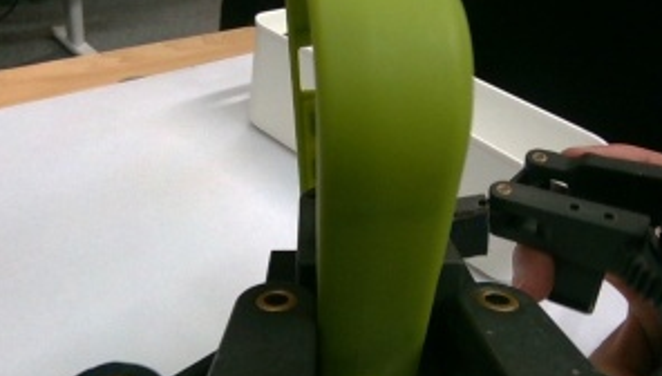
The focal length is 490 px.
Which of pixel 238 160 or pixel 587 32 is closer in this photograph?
pixel 238 160

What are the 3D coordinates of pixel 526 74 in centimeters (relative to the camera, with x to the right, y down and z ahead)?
(38.5, -22.2, 98.1)

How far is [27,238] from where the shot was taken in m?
0.282

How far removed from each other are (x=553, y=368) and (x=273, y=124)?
37.0 cm

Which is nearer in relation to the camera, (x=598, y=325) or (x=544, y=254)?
(x=544, y=254)

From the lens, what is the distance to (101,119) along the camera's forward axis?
15.50 inches

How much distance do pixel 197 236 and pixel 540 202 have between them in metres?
0.222

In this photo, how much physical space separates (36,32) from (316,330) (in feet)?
6.944

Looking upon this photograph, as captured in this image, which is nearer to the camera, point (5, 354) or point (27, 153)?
point (5, 354)

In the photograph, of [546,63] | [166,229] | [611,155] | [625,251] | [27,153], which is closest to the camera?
[625,251]

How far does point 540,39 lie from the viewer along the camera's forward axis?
0.941 metres

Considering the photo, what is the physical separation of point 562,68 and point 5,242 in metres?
0.941

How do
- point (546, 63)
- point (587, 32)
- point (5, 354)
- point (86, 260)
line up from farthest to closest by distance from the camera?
point (546, 63), point (587, 32), point (86, 260), point (5, 354)

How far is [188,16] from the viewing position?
2.246 meters

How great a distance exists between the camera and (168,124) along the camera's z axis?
41.1 centimetres

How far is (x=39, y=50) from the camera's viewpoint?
5.537 feet

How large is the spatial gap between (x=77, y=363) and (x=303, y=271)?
0.658ft

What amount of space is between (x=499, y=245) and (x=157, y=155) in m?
0.261

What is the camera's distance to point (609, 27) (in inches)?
33.97

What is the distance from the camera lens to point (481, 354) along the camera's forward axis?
0.066 m

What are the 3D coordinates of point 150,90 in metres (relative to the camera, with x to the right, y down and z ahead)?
(-0.167, -0.090, 0.448)

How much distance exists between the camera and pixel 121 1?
2.180 m

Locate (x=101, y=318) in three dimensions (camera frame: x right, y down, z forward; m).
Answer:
(-0.123, 0.070, 0.253)
